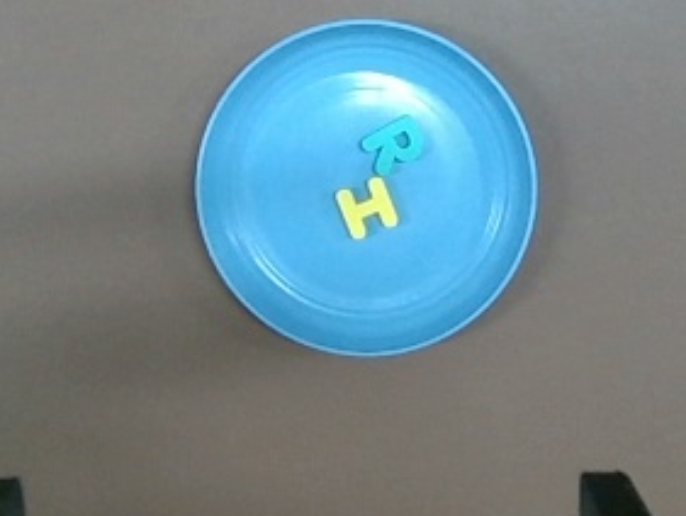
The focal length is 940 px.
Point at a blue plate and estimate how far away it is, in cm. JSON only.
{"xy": [366, 176], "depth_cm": 56.2}
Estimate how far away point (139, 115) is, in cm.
57.0
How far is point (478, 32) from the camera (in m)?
0.558
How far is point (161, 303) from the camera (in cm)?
58.2
